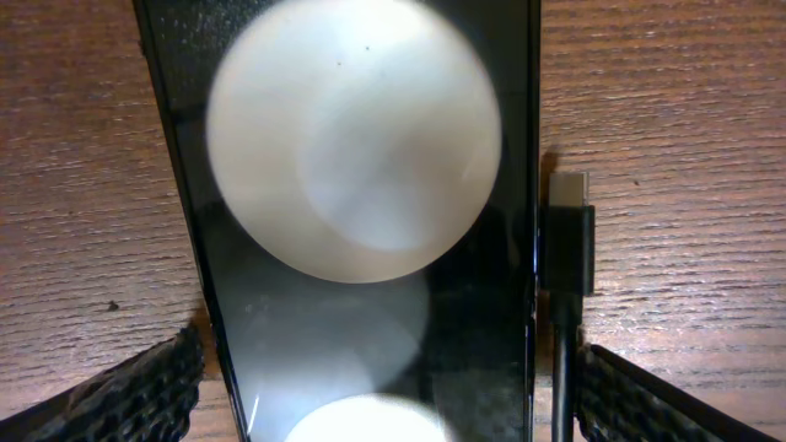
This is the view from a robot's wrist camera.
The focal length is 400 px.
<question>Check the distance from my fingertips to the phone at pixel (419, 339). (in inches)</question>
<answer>0.5 in.</answer>
